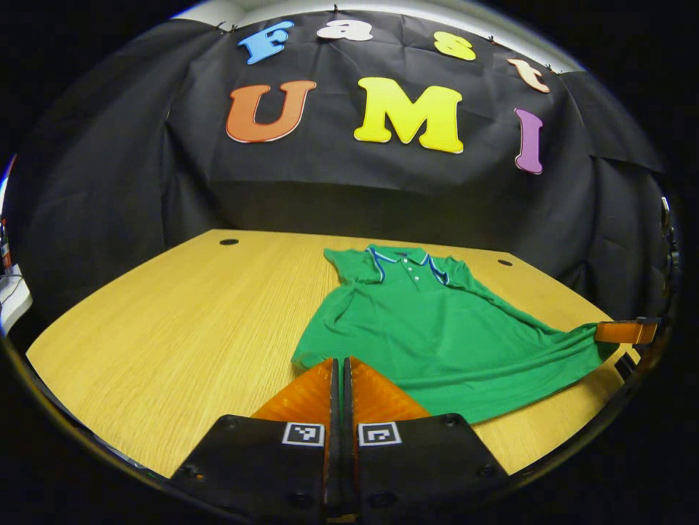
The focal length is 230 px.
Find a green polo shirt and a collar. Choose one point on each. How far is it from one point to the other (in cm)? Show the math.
Green polo shirt: at (478, 359), depth ~ 21.9 cm
Collar: at (416, 256), depth ~ 52.6 cm
Offset across the image ~ 15.4 cm
Depth offset = 52.6 - 21.9 = 30.7 cm
Total distance = sqrt(offset across the image**2 + depth offset**2) = sqrt(15.4**2 + 30.7**2) = 34.3 cm
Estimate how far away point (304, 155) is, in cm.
60.7
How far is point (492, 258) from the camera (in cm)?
60.3
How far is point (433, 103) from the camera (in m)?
0.51
